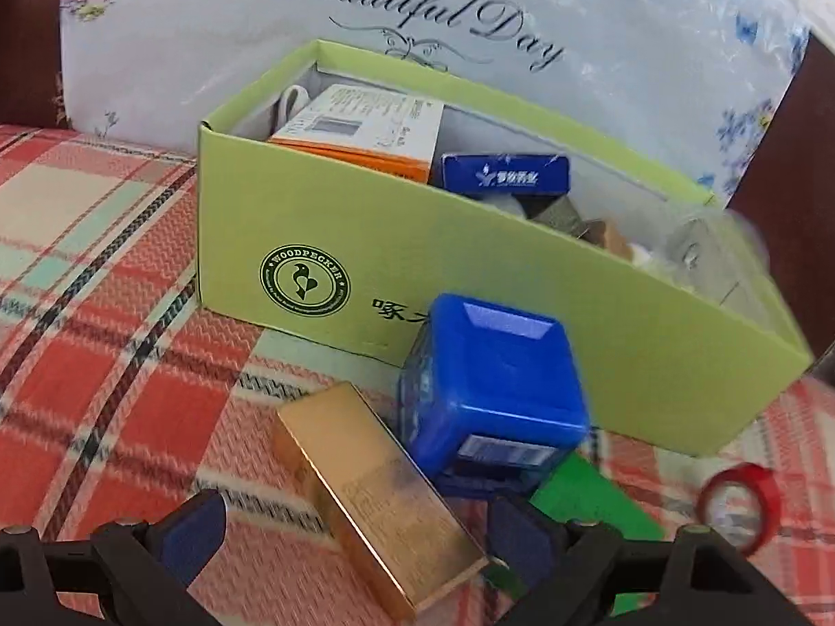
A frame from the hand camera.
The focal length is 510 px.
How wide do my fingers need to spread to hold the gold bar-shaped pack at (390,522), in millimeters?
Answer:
Looks like 35 mm.
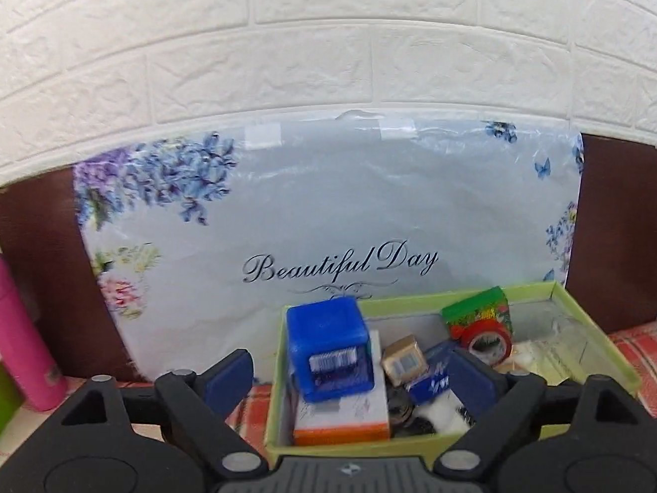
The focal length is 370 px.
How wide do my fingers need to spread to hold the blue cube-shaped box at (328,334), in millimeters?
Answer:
Looks like 54 mm.
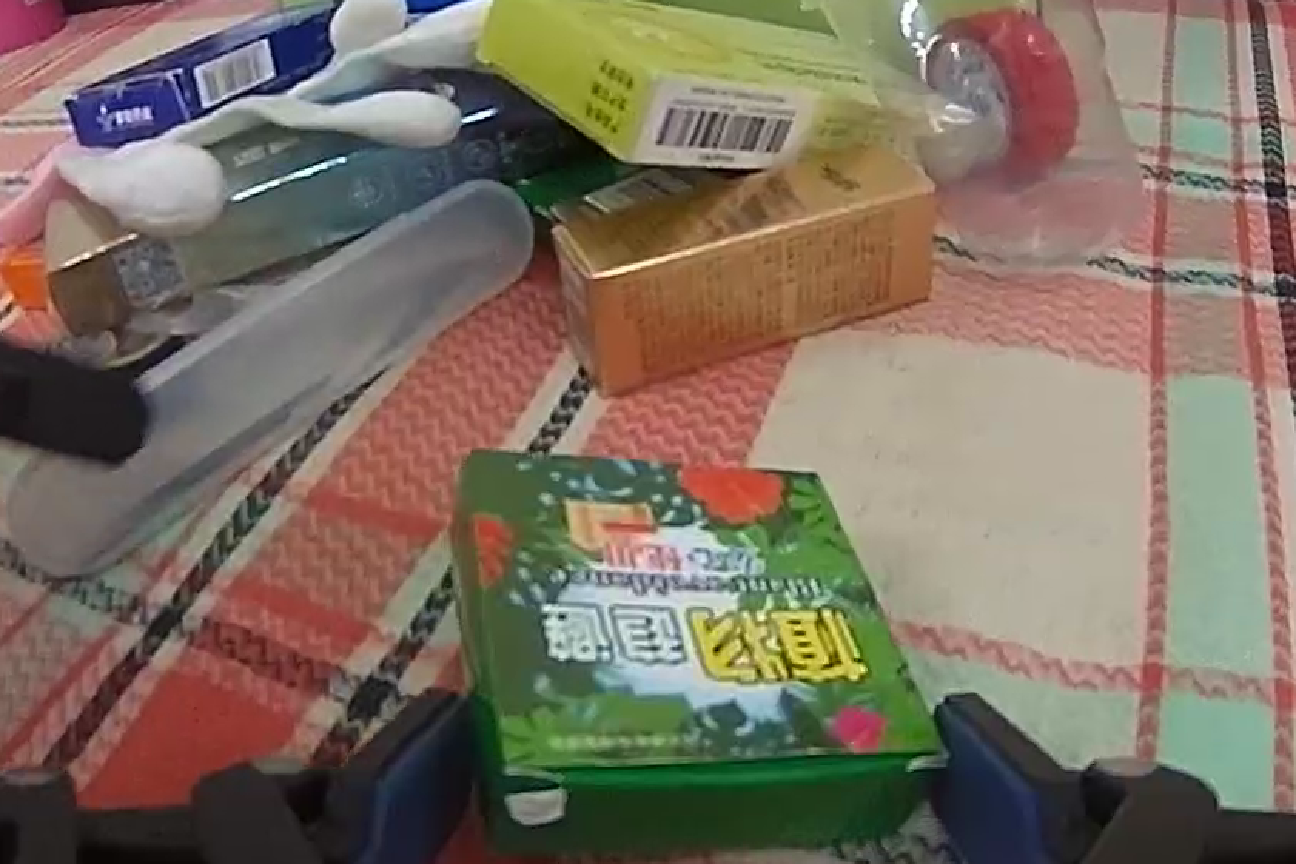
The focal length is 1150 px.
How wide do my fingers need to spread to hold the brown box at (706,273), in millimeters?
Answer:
Looks like 37 mm.
